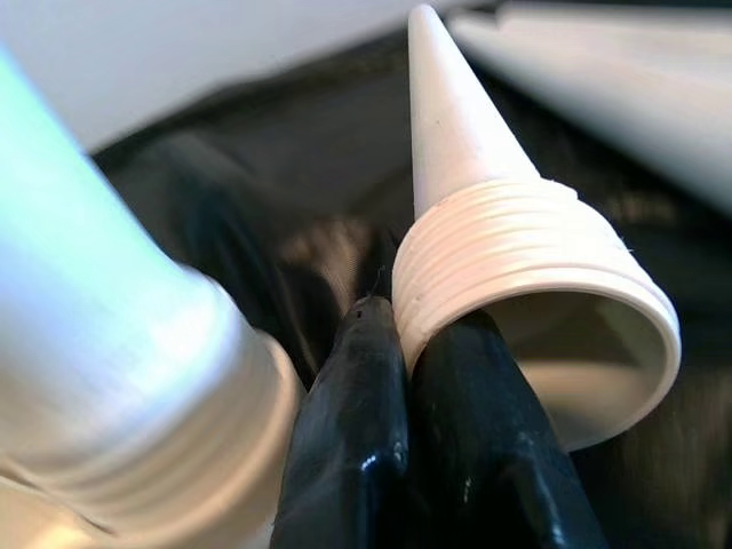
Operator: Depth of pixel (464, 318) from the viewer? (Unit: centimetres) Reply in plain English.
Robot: About 6.9 centimetres.
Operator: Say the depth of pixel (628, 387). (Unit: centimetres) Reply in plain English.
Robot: That's 8.1 centimetres.
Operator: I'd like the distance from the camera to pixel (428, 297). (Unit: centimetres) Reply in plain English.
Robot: About 7.1 centimetres.
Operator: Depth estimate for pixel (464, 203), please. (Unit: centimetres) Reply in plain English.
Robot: 7.9 centimetres.
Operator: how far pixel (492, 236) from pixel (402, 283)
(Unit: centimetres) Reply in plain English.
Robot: Estimated: 1.8 centimetres.
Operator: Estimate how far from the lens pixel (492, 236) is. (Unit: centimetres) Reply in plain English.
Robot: 7.1 centimetres from the camera.
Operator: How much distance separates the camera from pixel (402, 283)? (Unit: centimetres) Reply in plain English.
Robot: Approximately 8.1 centimetres.
